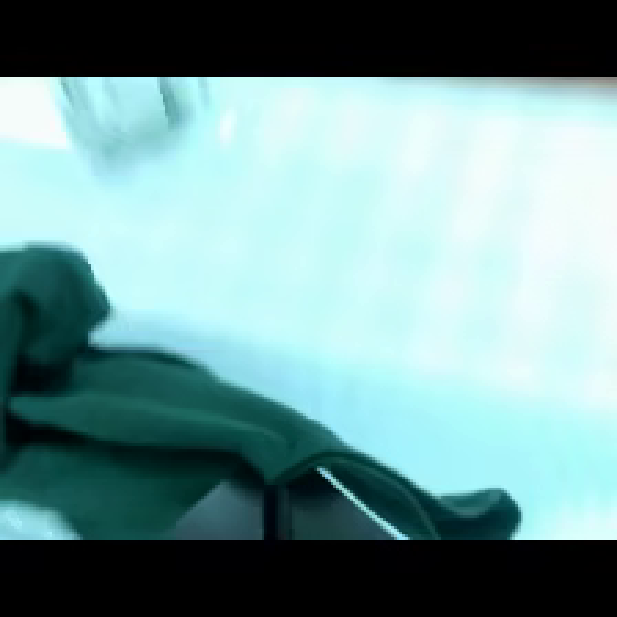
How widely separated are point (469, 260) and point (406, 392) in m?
0.161

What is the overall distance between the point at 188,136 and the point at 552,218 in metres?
0.428

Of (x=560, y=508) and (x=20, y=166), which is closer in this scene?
(x=560, y=508)

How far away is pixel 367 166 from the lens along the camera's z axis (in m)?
0.717

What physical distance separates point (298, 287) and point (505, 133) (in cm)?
28.8

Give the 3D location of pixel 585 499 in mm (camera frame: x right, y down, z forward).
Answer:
(269, 133, 537)

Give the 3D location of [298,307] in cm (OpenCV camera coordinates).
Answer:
(3.3, -3.8, 66.4)

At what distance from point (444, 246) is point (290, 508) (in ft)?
1.818

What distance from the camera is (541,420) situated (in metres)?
0.569

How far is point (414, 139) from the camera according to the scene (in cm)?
71.8

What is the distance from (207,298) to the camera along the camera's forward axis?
681 mm

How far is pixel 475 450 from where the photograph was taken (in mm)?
569

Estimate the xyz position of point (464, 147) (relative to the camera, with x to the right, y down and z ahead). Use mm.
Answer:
(218, -217, 703)

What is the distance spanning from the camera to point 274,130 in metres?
0.758

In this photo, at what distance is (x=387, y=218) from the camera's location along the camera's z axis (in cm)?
69.0

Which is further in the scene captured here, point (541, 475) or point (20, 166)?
point (20, 166)

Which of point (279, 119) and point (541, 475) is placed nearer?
point (541, 475)

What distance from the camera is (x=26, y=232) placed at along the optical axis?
752mm

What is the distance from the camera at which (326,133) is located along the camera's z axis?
743 millimetres

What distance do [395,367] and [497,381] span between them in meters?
0.094

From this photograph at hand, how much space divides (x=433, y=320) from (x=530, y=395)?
11.4 cm
